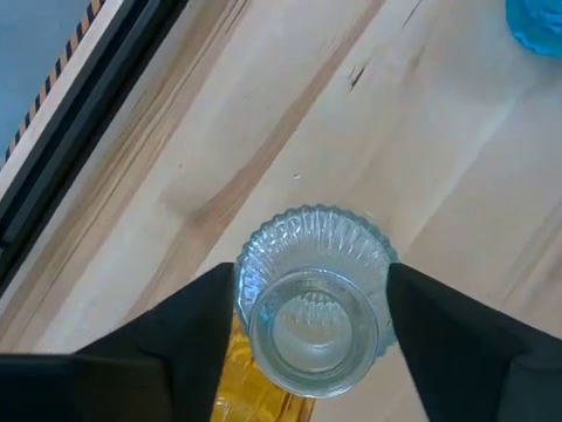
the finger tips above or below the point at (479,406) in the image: above
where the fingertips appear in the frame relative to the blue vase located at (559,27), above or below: below
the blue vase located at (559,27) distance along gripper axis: 90 millimeters
